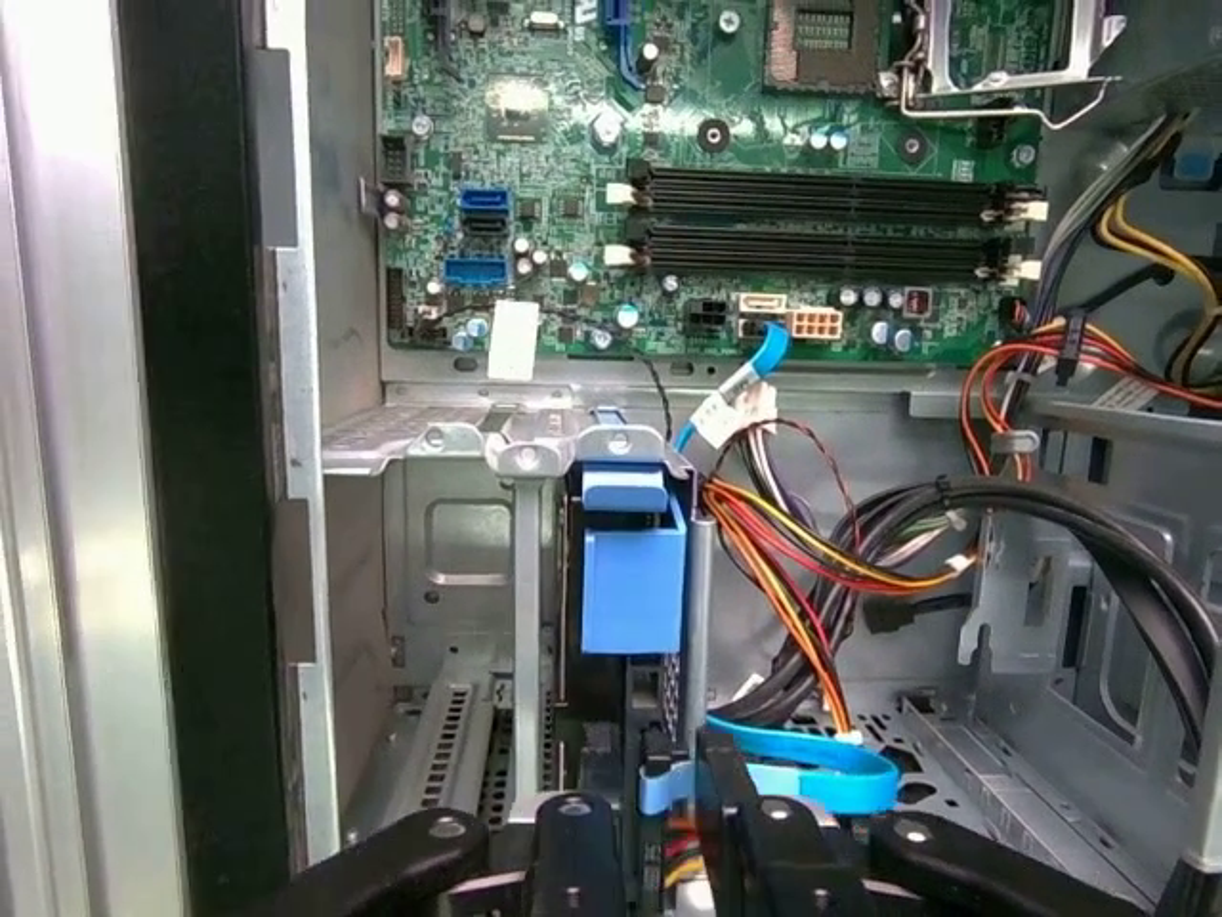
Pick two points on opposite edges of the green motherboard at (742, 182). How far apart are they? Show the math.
Real span ≈ 24.1 cm
Opposite edges: (380, 182), (1032, 182)
Apparent span = 1032 - 380 = 652 px
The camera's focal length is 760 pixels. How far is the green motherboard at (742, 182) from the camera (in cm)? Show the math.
Depth = focal length * real span / apparent span = 760 * 24.1 / 652 = 28.1 cm
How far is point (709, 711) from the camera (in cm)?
25.5
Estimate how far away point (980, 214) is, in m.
0.28
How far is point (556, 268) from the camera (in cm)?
27.7
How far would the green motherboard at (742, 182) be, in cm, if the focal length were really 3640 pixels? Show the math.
Depth = focal length * real span / apparent span = 3640 * 24.1 / 652 = 134.5 cm
